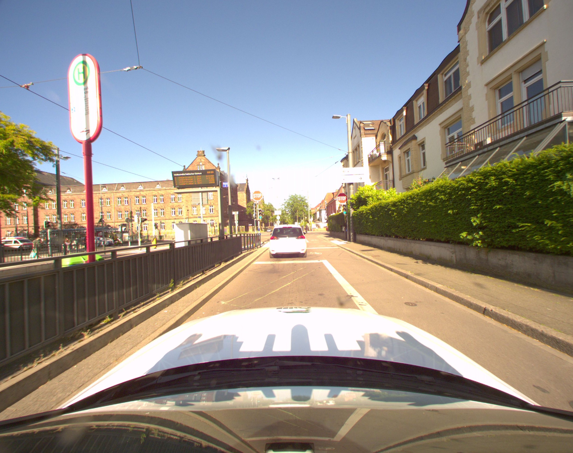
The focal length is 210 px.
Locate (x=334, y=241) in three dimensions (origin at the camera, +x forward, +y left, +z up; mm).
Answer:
(18487, -3815, -1413)

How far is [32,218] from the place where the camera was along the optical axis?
193ft

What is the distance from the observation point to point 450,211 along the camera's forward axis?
20.4 feet

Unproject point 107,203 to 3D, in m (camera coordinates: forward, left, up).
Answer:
(59.87, 51.02, 5.87)

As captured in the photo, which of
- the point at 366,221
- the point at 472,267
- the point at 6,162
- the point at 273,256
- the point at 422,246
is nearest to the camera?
the point at 472,267

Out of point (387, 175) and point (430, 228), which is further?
point (387, 175)

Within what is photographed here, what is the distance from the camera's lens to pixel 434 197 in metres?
6.94

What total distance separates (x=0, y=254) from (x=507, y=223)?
1945 cm

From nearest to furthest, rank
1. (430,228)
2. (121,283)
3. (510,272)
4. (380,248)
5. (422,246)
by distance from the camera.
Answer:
(121,283) → (510,272) → (430,228) → (422,246) → (380,248)

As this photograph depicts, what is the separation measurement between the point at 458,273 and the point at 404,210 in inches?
143

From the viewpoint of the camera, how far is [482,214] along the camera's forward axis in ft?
17.1

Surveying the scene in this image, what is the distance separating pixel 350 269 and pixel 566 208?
4.93m

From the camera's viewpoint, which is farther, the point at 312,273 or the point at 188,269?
the point at 312,273

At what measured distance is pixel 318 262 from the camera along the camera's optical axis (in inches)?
354

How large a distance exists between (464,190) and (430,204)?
1.44 meters

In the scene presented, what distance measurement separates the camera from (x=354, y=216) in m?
16.0

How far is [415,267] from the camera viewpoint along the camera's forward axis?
6662 millimetres

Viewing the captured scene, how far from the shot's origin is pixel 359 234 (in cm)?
1573

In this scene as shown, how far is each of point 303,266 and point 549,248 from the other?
6146 mm

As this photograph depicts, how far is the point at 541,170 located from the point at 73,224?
85599 mm

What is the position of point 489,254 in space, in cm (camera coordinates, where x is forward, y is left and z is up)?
(520, -484, -69)

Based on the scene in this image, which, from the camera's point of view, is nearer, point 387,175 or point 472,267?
point 472,267

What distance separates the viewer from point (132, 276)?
11.0ft
